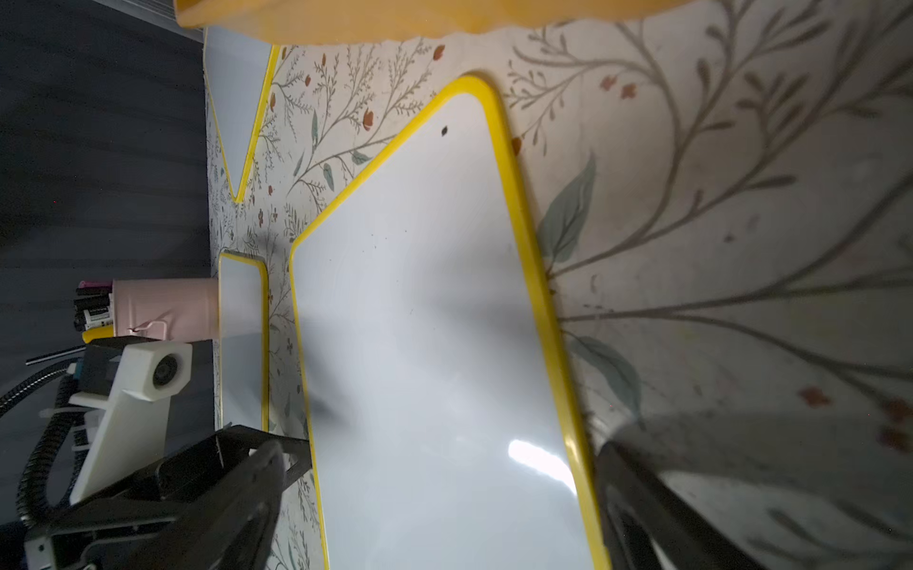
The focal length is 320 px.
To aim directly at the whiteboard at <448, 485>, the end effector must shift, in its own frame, down.
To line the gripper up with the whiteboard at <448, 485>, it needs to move 0.2 centimeters to the right.
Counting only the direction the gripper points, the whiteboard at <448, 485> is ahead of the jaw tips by 2.7 centimeters.
